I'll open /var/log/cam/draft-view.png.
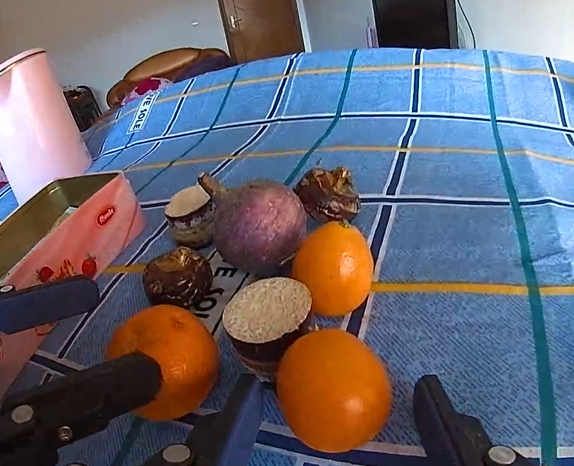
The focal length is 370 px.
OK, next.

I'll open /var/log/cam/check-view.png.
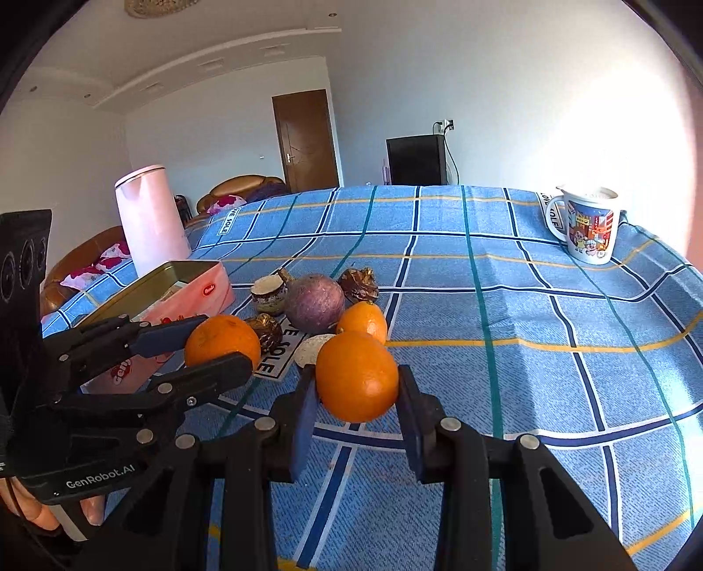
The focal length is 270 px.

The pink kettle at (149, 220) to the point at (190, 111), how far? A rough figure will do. 427 centimeters.
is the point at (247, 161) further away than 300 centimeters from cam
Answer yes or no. Yes.
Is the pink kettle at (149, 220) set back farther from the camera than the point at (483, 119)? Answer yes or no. No.
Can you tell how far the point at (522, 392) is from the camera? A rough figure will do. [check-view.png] 13 centimeters.
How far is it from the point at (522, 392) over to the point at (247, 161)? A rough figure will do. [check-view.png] 444 centimeters.
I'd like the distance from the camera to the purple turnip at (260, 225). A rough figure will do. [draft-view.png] 17 centimeters.
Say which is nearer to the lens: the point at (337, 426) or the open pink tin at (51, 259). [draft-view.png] The point at (337, 426).
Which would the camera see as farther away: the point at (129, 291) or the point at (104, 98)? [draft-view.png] The point at (104, 98).
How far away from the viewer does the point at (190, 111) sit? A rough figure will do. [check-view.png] 281 centimeters.
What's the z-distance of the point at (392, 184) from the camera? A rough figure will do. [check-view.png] 207 centimeters.
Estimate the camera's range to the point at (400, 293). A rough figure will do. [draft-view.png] 15 centimeters.
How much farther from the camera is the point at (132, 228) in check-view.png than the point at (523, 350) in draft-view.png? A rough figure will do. 26 centimeters.
